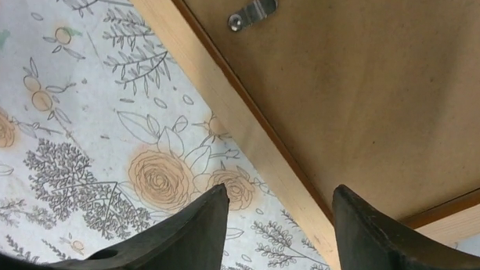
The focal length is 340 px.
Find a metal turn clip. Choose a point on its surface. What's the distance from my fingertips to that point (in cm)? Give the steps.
Where the fingertips would meet: at (279, 192), depth ≈ 14.9 cm
Metal turn clip: at (262, 6), depth ≈ 13.4 cm
Ahead = object depth - fingertip depth = 13.4 - 14.9 = -1.5 cm
Right of the fingertips ≈ -0.7 cm
Down from the fingertips ≈ -7.5 cm
Distance = sqrt(ahead^2 + right^2 + down^2) = sqrt((-1.5)^2 + (-0.7)^2 + (-7.5)^2) = 7.7 cm
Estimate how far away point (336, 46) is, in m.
0.14
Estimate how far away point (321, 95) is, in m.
0.15
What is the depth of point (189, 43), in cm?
13.7
